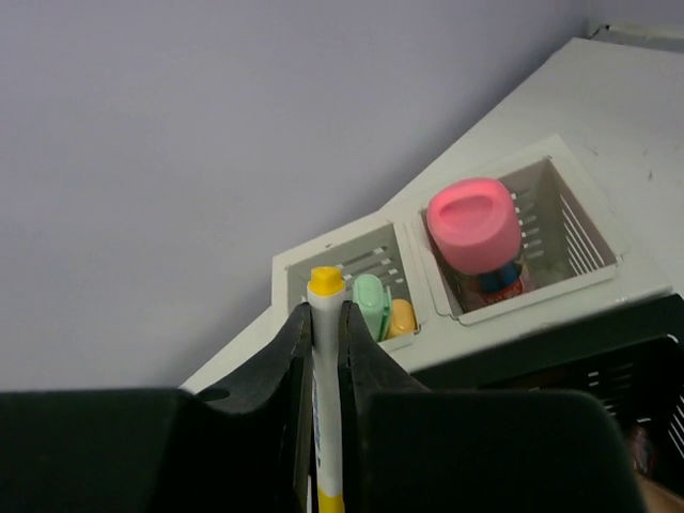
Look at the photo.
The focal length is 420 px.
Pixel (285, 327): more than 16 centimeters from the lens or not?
no
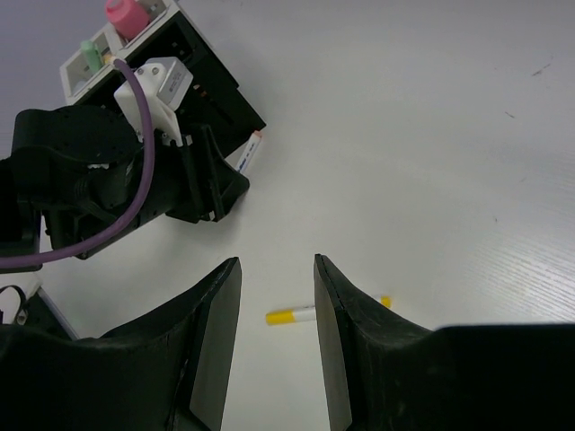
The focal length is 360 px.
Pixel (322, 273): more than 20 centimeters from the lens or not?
no
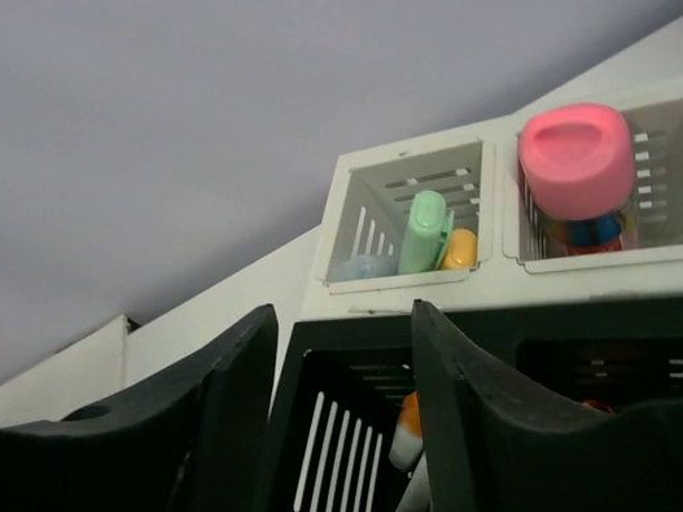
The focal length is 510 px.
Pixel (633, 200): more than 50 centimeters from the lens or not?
no
